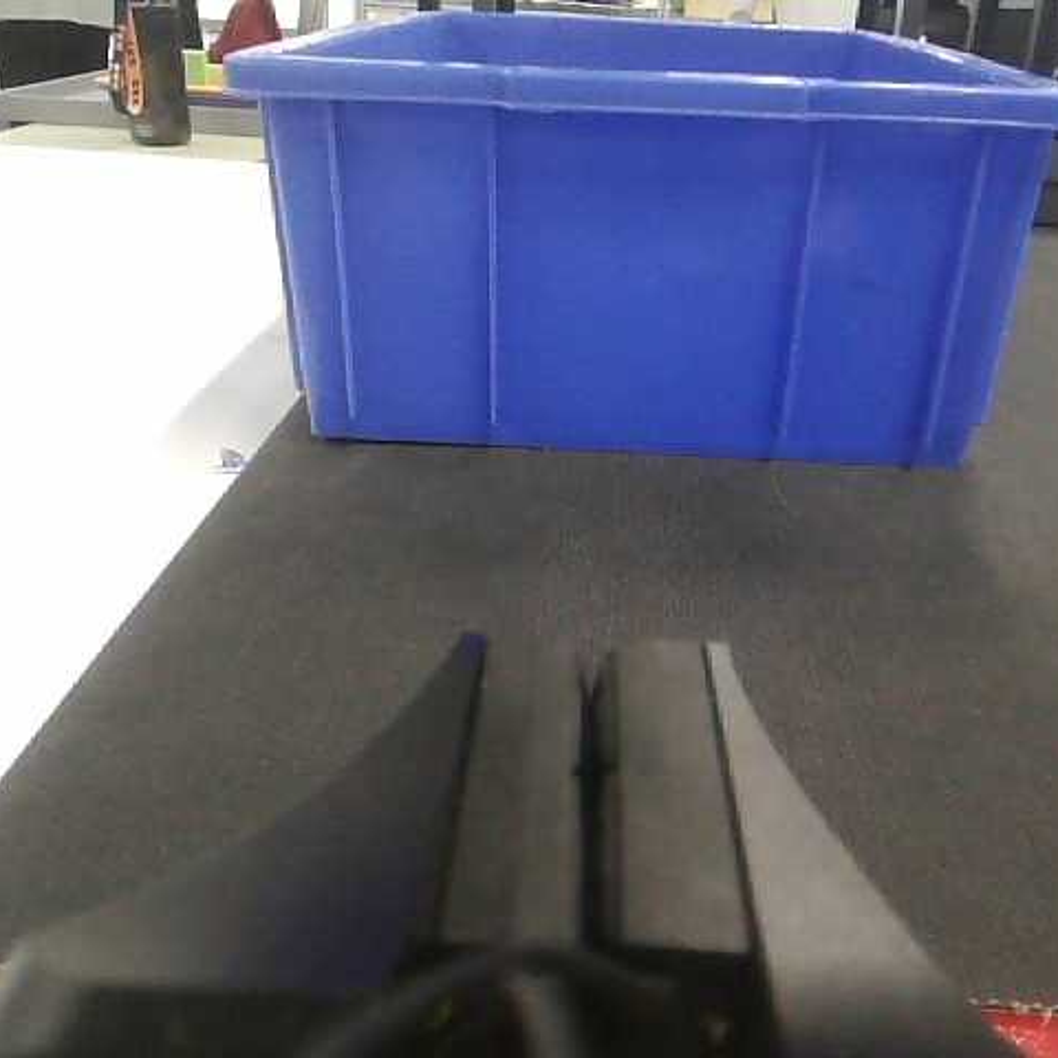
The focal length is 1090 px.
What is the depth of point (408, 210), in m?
0.46
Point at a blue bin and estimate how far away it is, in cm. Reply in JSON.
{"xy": [649, 245], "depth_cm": 46.8}
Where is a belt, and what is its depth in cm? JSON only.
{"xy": [992, 660], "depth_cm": 37.3}
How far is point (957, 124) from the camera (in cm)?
44.2
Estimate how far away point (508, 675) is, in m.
0.11
